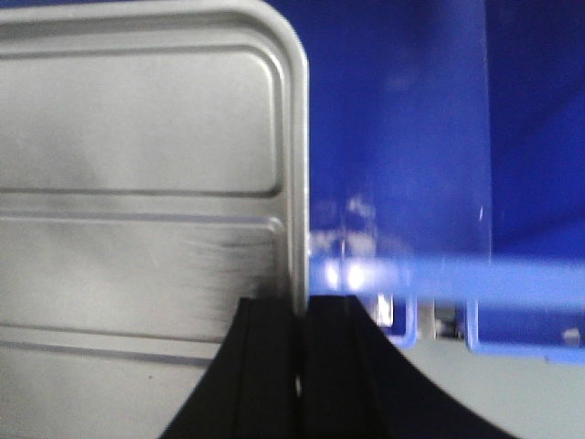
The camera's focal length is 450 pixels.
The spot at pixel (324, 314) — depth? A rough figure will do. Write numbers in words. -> Four inches.
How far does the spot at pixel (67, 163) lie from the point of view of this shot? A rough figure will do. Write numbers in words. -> Five inches.
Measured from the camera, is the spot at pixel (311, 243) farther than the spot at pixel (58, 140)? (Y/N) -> Y.
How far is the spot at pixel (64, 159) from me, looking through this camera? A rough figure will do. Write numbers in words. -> Five inches.
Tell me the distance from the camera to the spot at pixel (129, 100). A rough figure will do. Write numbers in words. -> Five inches.
